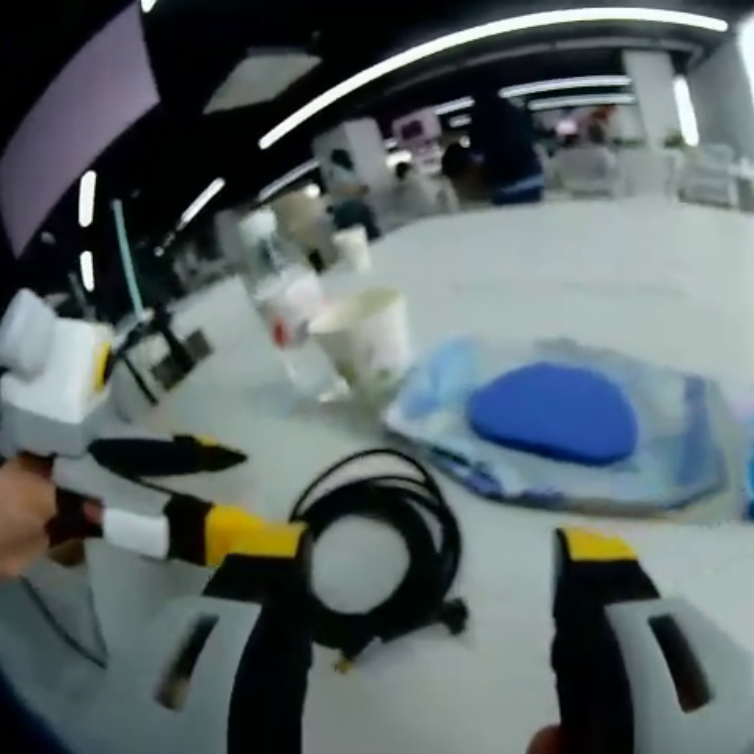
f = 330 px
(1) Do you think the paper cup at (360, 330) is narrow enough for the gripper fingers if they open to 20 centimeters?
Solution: Yes
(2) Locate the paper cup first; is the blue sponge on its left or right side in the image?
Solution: Right
